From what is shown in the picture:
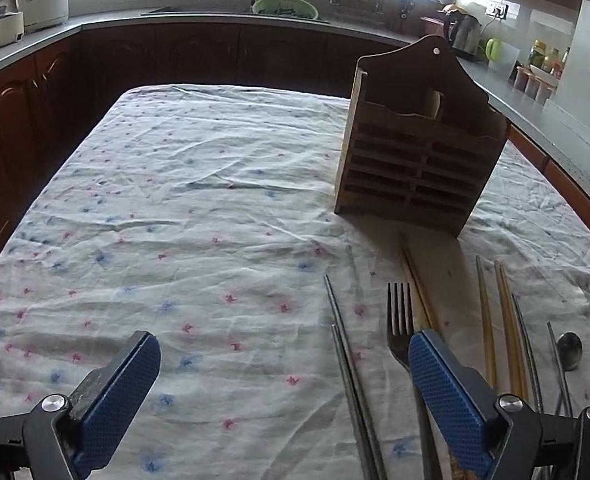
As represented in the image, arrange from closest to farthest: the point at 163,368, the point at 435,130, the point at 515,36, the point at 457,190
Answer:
the point at 163,368
the point at 435,130
the point at 457,190
the point at 515,36

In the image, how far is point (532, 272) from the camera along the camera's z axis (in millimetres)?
313

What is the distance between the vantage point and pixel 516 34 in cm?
115.7

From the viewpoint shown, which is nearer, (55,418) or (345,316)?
(55,418)

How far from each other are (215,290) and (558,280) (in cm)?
37.2

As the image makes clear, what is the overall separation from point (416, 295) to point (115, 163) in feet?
1.120

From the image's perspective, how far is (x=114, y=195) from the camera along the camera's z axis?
30.5cm

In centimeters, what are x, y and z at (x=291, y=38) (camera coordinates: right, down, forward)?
(-0.5, -79.9, 119.6)

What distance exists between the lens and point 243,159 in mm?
381

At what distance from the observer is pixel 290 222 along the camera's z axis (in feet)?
1.022

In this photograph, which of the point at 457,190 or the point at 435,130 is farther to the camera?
the point at 457,190

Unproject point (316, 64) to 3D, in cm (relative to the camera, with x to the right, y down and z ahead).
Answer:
(9.3, -72.0, 127.6)

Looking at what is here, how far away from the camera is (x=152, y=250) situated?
10.27 inches

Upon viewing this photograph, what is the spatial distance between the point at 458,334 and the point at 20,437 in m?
0.275

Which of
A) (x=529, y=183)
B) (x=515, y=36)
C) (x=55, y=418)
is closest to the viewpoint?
(x=55, y=418)

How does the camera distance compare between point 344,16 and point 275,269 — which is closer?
point 275,269

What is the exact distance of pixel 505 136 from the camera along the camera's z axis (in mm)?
256

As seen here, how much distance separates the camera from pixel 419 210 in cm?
32.5

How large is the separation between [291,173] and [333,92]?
45.36 inches

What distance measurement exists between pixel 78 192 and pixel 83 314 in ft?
0.520

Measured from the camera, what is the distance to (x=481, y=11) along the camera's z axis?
138.9cm

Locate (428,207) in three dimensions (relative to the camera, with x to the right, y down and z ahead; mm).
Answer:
(133, -32, 322)

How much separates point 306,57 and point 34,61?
3.464 feet
